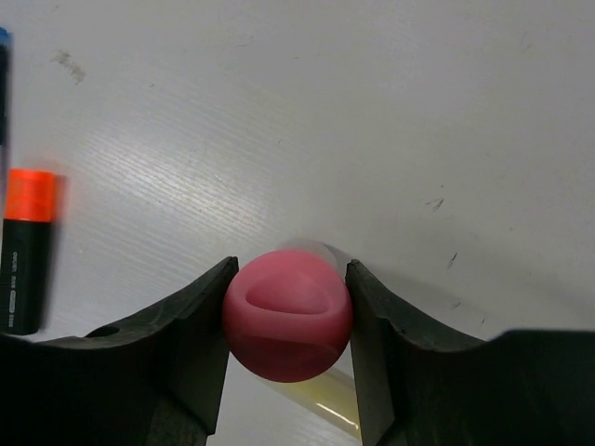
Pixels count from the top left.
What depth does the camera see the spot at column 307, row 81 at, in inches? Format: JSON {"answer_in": 9.4}
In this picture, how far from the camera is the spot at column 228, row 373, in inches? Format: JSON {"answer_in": 9.2}
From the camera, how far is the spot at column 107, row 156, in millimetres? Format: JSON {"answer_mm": 240}
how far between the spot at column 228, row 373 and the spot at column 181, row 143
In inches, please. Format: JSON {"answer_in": 6.0}
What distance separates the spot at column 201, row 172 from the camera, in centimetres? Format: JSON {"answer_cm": 23.8}
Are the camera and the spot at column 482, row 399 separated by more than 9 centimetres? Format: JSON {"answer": false}
